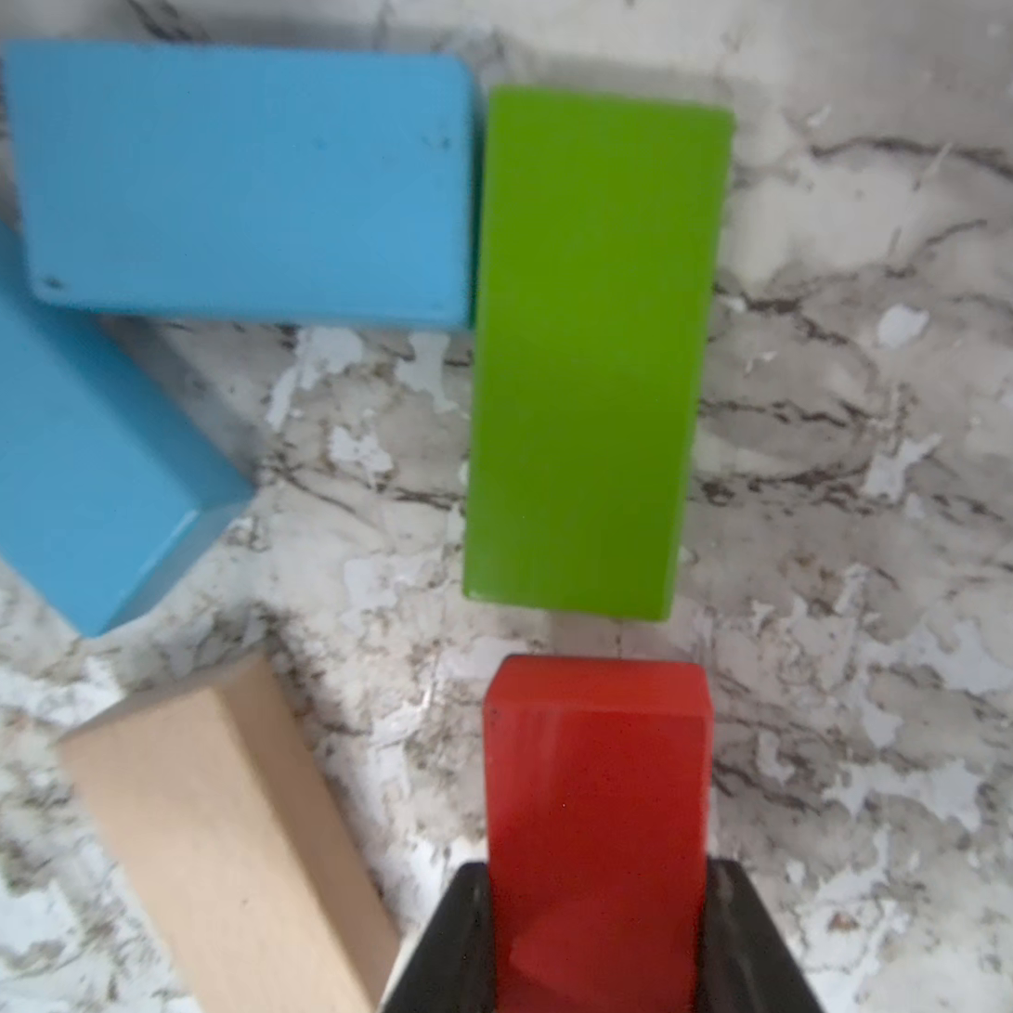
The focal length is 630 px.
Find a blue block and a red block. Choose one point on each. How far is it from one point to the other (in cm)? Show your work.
Blue block: at (235, 182), depth ≈ 7.7 cm
Red block: at (600, 731), depth ≈ 7.9 cm
Gap in the image plane ≈ 7.8 cm
Depth gap = 7.9 - 7.7 = 0.2 cm
Total distance = √(gap in the image plane² + depth gap²) = √(7.8² + 0.2²) = 7.8 cm
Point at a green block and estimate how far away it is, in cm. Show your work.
Position in the image: (606, 174)
Edges: (476, 341), (701, 366)
Size in pixels = √((701 - 476)² + (366 - 341)²) = 226 px
Physical size ≈ 2.9 cm
Depth = focal length × physical size / size in pixels = 630 × 2.9 / 226 = 8.1 cm
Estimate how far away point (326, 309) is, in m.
0.080
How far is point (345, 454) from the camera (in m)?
0.098
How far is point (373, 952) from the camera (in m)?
0.108
